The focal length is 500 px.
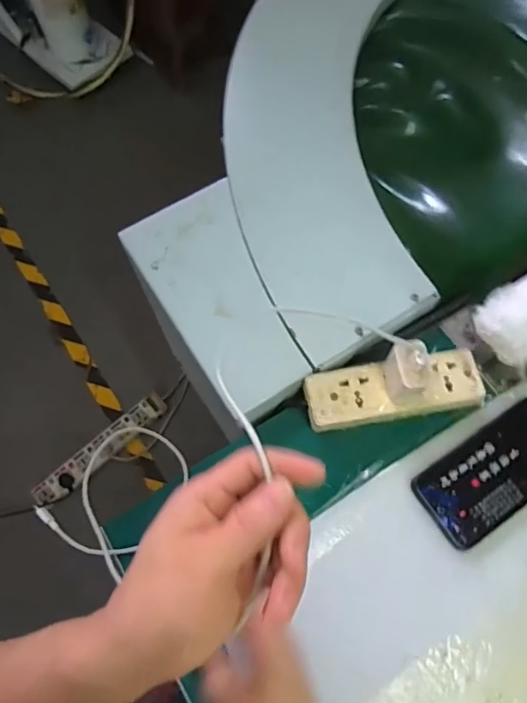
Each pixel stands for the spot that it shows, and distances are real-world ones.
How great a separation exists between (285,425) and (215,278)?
17.2cm

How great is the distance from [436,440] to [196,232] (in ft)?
1.078

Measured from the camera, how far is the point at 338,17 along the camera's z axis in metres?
0.662

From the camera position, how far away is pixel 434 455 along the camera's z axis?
47.8cm

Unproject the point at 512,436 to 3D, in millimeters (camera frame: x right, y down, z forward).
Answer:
(236, 81, 471)

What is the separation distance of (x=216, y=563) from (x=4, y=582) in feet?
3.970

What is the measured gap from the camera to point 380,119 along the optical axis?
2.294ft

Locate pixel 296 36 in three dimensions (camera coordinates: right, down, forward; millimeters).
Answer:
(42, -406, 642)

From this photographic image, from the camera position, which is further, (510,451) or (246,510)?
(510,451)

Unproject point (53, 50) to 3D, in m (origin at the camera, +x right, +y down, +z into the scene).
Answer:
(-0.649, -0.930, 1.537)

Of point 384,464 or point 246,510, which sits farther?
point 384,464

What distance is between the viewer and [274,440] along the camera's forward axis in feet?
1.593

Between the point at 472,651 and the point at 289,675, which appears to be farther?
the point at 472,651

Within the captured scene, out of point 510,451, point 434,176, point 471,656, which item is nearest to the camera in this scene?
point 471,656

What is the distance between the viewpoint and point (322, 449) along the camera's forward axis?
487 millimetres

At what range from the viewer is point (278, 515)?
9.93 inches

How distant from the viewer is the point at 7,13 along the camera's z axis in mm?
1520

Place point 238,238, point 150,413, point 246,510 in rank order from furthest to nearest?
point 150,413
point 238,238
point 246,510

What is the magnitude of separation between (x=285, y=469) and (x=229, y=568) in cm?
5.7

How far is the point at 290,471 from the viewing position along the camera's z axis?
0.266 metres

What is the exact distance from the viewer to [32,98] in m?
1.497

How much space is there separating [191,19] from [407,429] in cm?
143.8

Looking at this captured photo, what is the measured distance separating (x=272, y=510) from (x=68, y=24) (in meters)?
1.714
